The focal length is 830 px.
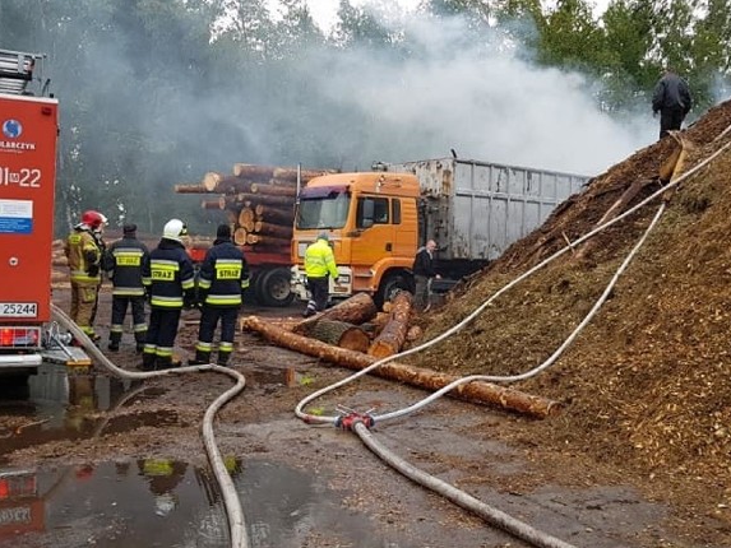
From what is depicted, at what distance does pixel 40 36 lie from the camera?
30.2m

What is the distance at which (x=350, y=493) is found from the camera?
509cm

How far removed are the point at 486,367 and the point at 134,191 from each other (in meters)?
25.6

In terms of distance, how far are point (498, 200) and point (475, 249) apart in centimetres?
124

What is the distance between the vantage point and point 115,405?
25.5 ft

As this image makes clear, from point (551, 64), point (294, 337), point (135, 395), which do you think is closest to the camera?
point (135, 395)

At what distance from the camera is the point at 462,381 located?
7379mm

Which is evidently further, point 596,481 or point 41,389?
point 41,389

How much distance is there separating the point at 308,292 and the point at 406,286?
1.88m

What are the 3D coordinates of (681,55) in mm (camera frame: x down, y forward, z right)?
(-9211, 34139, 13312)

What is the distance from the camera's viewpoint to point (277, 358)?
10.9 metres

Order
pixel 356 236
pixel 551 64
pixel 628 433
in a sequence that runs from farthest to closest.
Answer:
pixel 551 64 > pixel 356 236 > pixel 628 433

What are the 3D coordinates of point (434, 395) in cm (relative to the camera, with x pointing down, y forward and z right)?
(104, 704, 59)

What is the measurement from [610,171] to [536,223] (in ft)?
19.7

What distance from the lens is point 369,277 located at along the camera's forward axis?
49.5 ft

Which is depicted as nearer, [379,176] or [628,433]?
[628,433]

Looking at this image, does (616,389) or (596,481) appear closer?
(596,481)

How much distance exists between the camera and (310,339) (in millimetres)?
11119

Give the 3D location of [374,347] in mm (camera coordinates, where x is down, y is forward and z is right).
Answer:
(891, 10026, 112)

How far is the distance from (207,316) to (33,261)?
8.96 ft

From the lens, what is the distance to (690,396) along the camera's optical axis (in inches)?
229

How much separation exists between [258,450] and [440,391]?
1806mm

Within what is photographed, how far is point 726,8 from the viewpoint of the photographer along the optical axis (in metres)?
36.3
